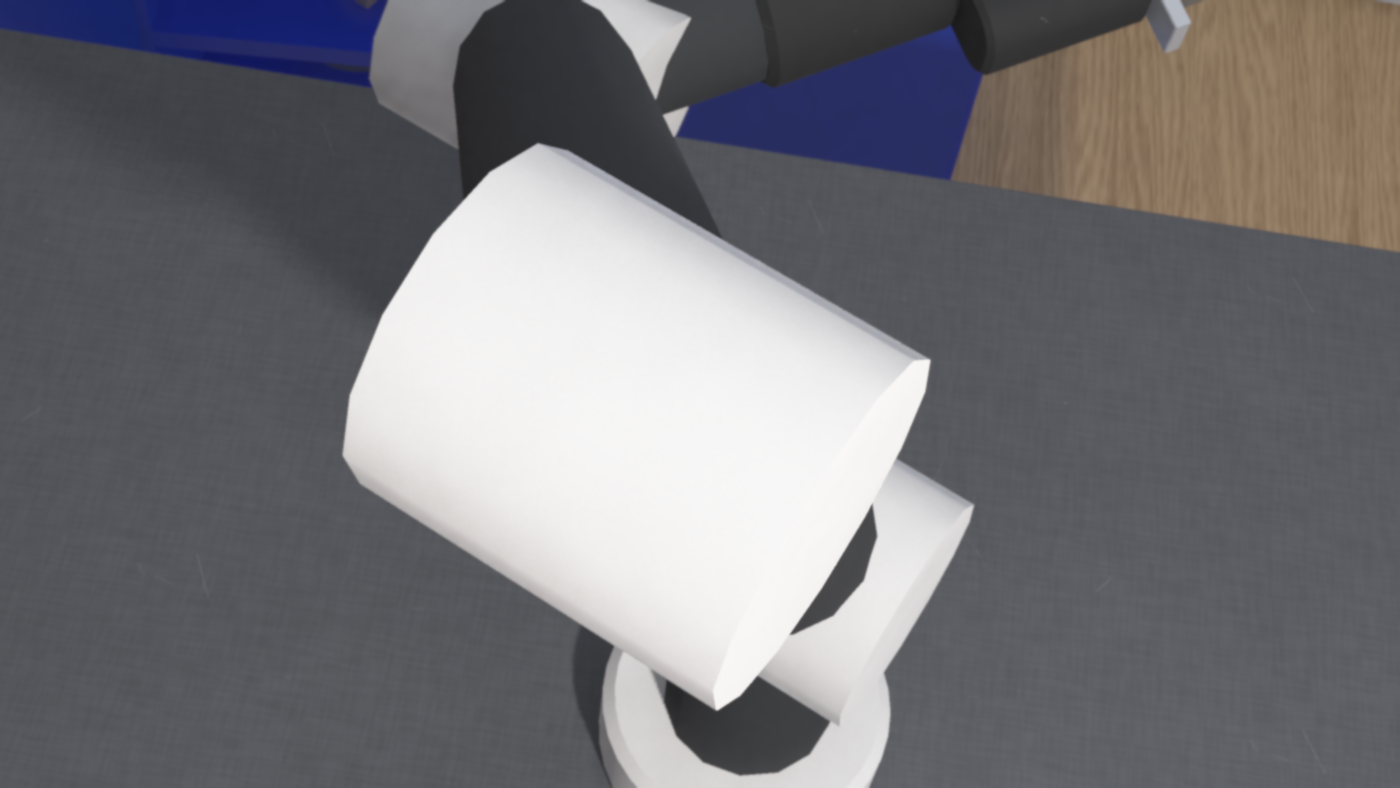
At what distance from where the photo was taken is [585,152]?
484 millimetres

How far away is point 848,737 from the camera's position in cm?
72.9

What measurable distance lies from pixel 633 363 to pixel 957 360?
0.501 meters

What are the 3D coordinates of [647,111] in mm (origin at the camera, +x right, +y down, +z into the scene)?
(-13, -73, 545)

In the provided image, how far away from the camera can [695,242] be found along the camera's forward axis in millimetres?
391

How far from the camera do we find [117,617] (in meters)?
0.766

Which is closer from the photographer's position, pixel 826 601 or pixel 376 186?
pixel 826 601

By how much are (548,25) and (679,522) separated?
0.290 m

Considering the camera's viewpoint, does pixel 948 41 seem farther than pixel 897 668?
Yes

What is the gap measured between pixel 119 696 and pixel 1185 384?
0.431m

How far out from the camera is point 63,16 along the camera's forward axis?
58.31 inches

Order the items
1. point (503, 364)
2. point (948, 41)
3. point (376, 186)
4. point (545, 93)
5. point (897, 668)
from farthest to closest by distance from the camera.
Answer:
point (948, 41), point (376, 186), point (897, 668), point (545, 93), point (503, 364)

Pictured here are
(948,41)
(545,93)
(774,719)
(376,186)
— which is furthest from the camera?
(948,41)

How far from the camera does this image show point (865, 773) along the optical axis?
2.377ft

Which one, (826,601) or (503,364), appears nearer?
(503,364)

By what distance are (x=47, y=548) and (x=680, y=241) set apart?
46.2 cm

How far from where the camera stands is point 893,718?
2.534 ft

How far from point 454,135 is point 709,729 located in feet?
0.695

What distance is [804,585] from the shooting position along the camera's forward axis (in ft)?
1.345

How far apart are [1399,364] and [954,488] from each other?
0.202 m

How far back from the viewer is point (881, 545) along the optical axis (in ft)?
1.959

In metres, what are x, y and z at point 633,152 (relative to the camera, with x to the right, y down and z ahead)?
(-0.015, -0.056, 0.488)

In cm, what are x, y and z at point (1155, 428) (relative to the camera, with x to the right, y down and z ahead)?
(18.2, 1.4, 84.8)
